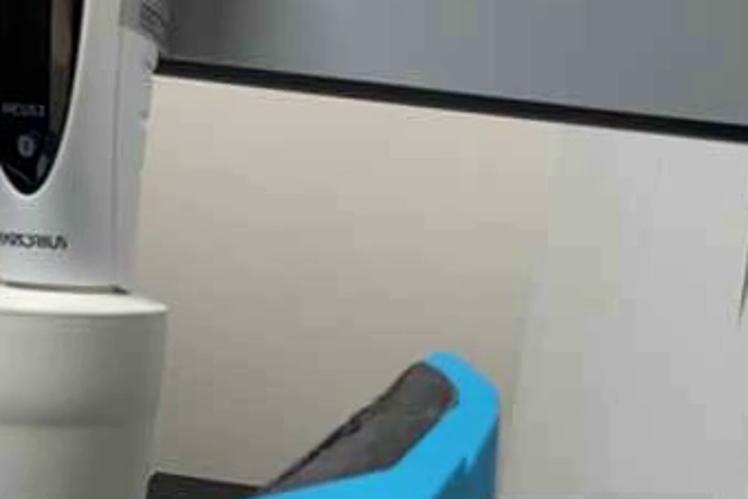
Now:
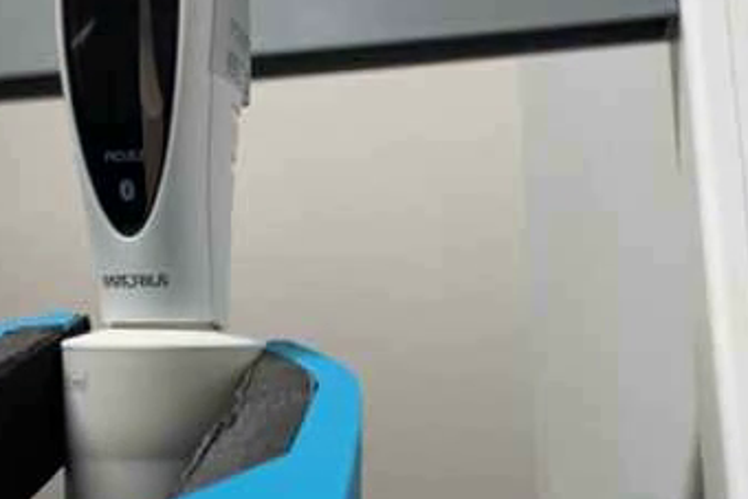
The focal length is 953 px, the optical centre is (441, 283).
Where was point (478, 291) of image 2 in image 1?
[480, 242]
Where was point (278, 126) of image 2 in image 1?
hidden
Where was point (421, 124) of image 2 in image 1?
hidden
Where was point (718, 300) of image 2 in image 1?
out of view
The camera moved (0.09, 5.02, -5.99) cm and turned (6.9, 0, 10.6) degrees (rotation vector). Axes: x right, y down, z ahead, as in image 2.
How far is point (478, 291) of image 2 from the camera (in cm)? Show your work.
Match in image 1: (480, 242)
Lens distortion: small
With the camera's turn undone = (480, 242) rotated by (-6.9, 0, -10.6) degrees = (482, 350)
Parallax in y = 350 - 291 = 59 px
Pixels from centre = 350 - 283 = 67 px
Depth = (focal length × move down - pixels from centre × move ahead) / parallax = (953 × 5.02 - 67 × (-5.99)) / 59 = (4784.06 - (-401.33)) / 59 = 5185.39 / 59 = 87.9 cm
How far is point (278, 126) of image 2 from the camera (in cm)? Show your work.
Match in image 1: hidden, so can't triangulate
Estimated depth ≈ 88.9 cm
